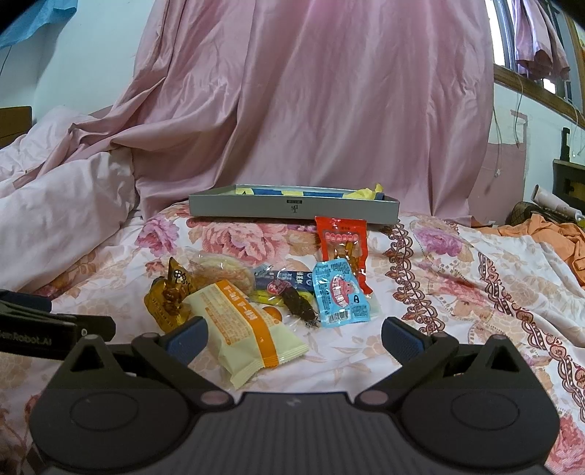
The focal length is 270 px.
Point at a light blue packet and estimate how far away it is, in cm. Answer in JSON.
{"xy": [342, 302], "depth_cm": 32.7}
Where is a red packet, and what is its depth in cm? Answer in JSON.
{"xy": [344, 238], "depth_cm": 39.9}
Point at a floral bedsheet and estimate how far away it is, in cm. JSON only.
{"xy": [437, 274], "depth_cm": 40.0}
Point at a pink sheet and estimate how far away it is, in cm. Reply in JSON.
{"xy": [315, 93], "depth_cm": 62.8}
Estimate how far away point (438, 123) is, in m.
0.652
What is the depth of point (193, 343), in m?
0.105
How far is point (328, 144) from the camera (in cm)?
64.5
